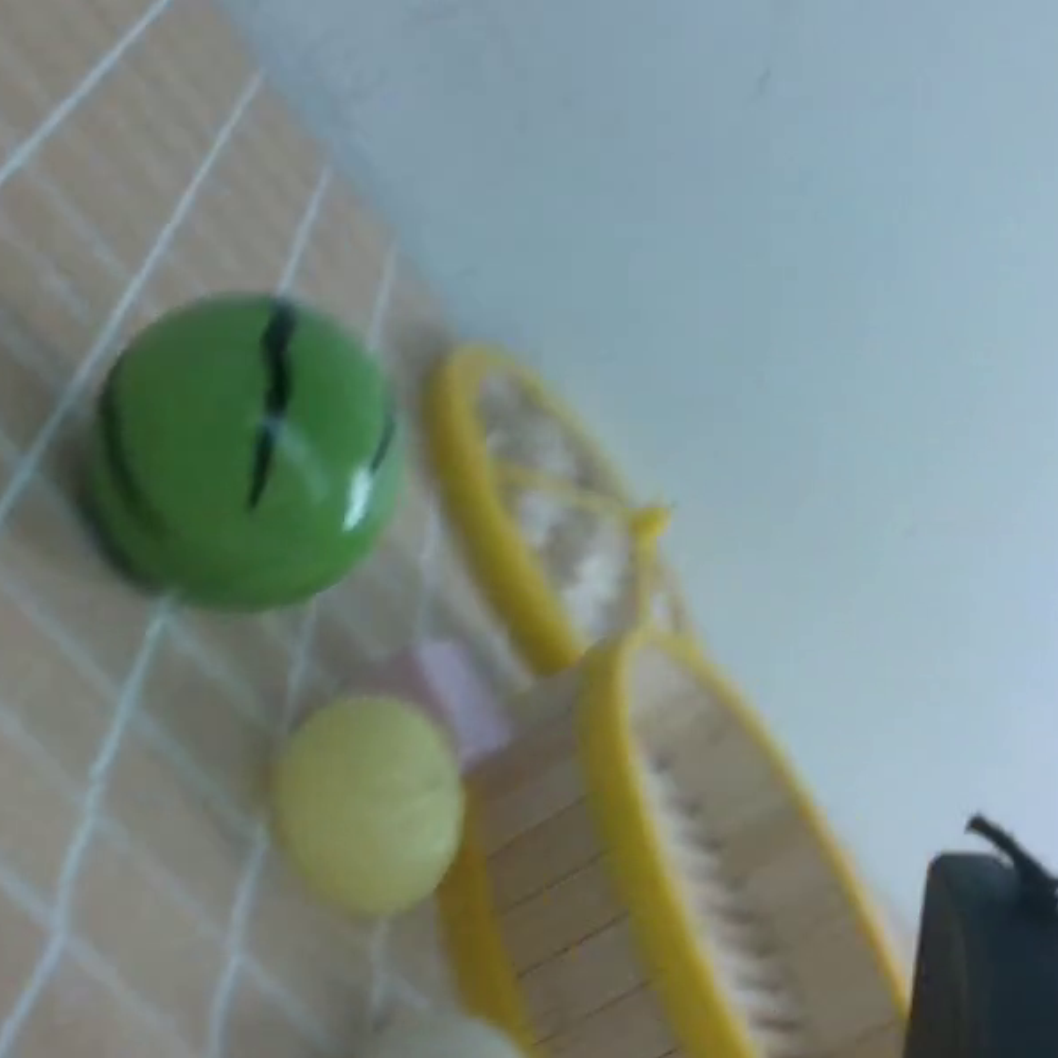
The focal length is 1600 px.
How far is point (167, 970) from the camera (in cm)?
32.6
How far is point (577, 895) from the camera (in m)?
0.425
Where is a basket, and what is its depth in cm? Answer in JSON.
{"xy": [657, 920], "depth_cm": 41.3}
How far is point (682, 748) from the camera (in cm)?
57.5
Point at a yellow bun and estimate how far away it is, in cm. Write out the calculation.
Pixel: (366, 769)
Endpoints: (368, 696), (368, 915)
Apparent size = 915 - 696 = 219 px
True size: about 5.3 cm
Depth = focal length * true size / apparent size = 1600 * 5.3 / 219 = 38.7 cm
